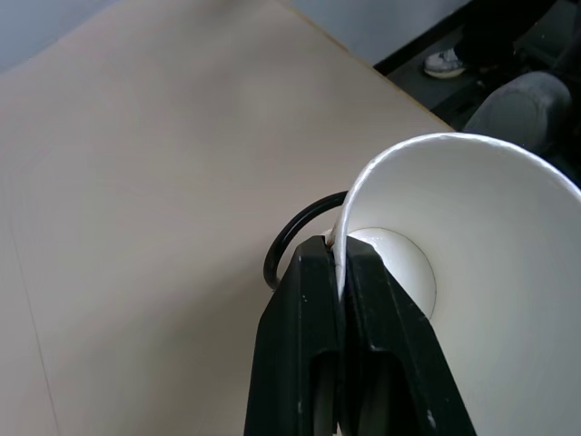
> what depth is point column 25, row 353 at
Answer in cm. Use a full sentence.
The camera sees point column 25, row 353 at a depth of 29.9 cm.
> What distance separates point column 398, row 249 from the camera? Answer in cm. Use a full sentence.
The camera sees point column 398, row 249 at a depth of 14.1 cm.
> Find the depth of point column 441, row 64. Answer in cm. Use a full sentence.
The z-distance from the camera to point column 441, row 64 is 109.2 cm.
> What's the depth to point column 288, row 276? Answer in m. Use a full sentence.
The camera sees point column 288, row 276 at a depth of 0.070 m.
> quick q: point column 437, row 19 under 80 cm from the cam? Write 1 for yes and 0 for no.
0
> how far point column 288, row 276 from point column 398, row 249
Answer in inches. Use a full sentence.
The estimated distance from point column 398, row 249 to point column 288, row 276 is 3.3 in.
